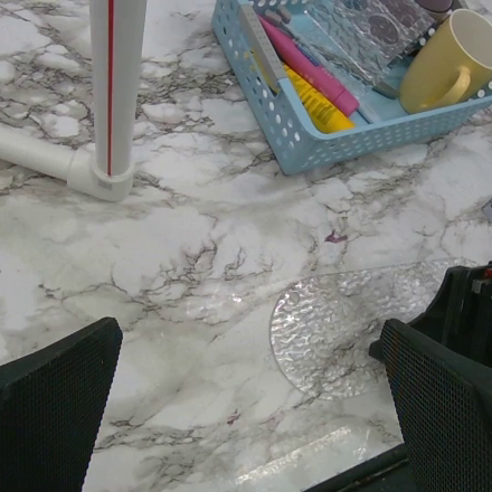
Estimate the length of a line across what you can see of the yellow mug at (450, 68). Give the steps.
True size ≈ 7.5 cm
Endpoints: (426, 44), (474, 92)
Size in the image = √((474 - 426)² + (92 - 44)²) = 68 px
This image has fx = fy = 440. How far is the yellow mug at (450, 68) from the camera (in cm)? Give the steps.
Distance = focal length × true size / size in the image = 440 × 7.5 / 68 = 48.5 cm
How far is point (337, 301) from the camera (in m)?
0.429
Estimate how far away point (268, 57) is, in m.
0.381
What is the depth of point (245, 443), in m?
0.360
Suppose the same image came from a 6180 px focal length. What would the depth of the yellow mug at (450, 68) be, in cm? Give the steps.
Distance = focal length × true size / size in the image = 6180 × 7.5 / 68 = 681.6 cm
